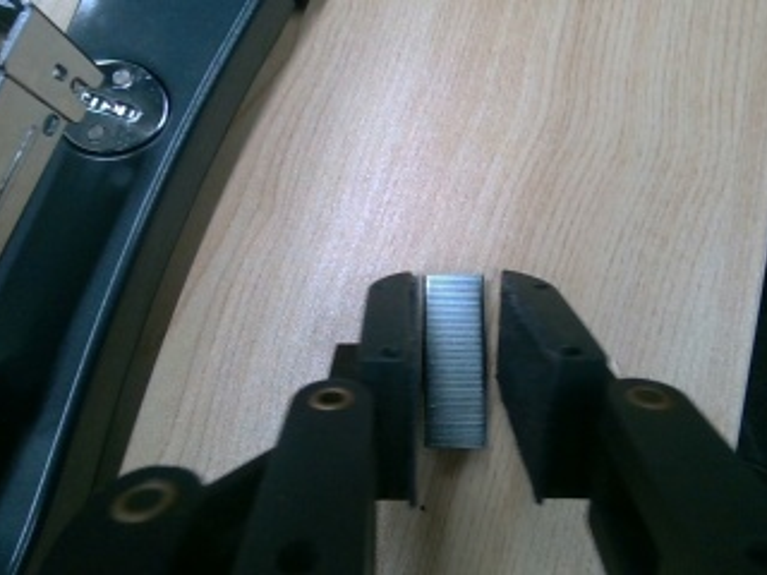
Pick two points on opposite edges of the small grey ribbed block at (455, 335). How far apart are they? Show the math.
True span ≈ 3.2 cm
Endpoints: (455, 276), (455, 446)
Span in pixels = 446 - 276 = 170 px
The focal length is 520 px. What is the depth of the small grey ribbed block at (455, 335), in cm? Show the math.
Depth = focal length · true span / span in pixels = 520 · 3.2 / 170 = 9.8 cm
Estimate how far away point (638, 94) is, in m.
0.124
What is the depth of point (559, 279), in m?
0.116
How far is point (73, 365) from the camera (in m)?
0.103
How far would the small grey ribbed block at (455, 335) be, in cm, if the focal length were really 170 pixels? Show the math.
Depth = focal length · true span / span in pixels = 170 · 3.2 / 170 = 3.2 cm
